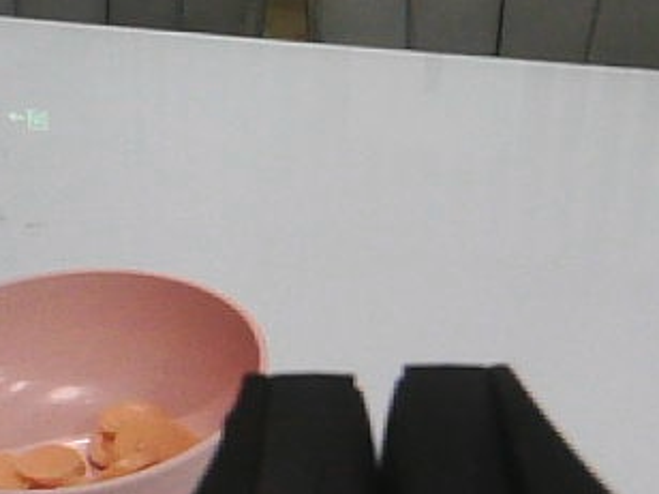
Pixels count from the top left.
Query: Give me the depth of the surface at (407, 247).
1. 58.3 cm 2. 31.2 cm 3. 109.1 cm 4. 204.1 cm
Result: 1. 58.3 cm
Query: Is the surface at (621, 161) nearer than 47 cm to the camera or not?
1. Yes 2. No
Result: 2. No
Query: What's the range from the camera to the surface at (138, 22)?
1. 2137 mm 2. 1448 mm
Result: 2. 1448 mm
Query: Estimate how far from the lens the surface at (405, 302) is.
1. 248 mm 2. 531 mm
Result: 2. 531 mm
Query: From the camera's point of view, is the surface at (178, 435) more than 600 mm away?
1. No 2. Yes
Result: 1. No
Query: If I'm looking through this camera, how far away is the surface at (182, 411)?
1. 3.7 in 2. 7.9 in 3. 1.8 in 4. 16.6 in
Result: 4. 16.6 in
